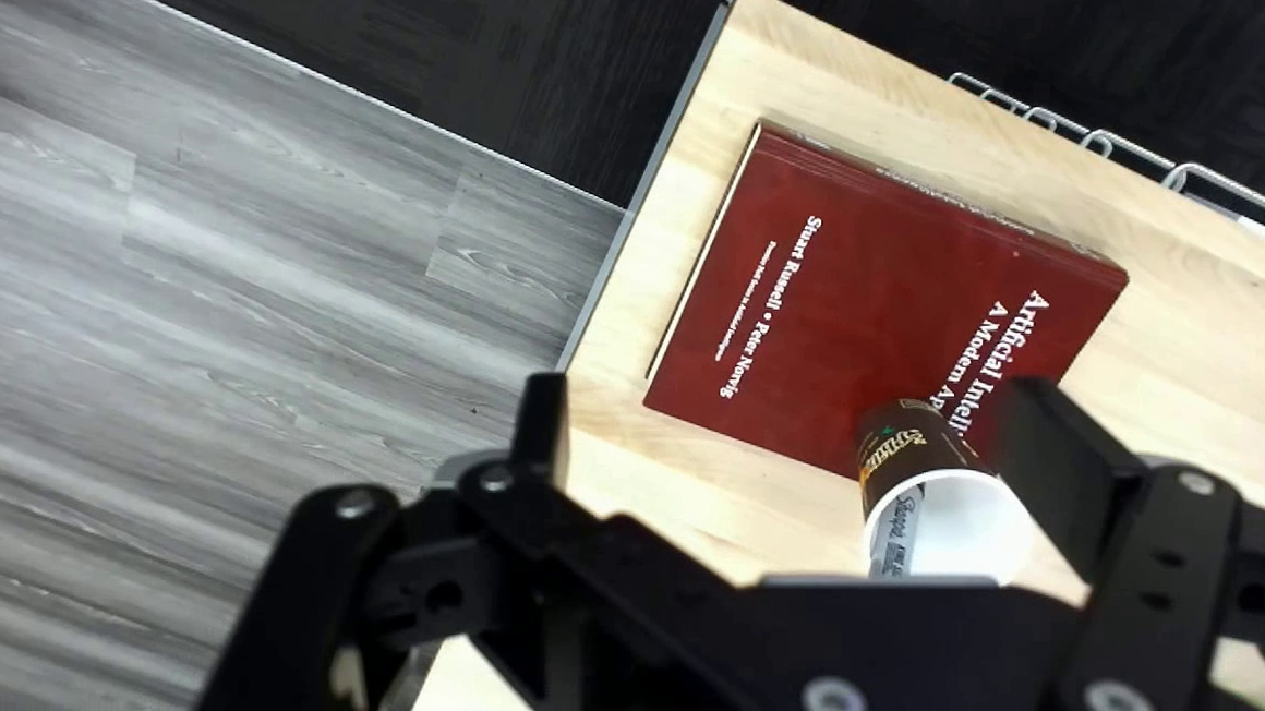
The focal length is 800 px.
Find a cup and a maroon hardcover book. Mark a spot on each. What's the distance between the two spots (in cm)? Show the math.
Cup: at (949, 527), depth ≈ 48.9 cm
Maroon hardcover book: at (876, 294), depth ≈ 49.4 cm
Gap across the image ≈ 14.9 cm
Depth gap = 49.4 − 48.9 = 0.5 cm
Distance = √(gap across the image² + depth gap²) = √(14.9² + 0.5²) = 14.9 cm
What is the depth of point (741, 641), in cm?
7.6
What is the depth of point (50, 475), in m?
1.74
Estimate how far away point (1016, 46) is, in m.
1.27
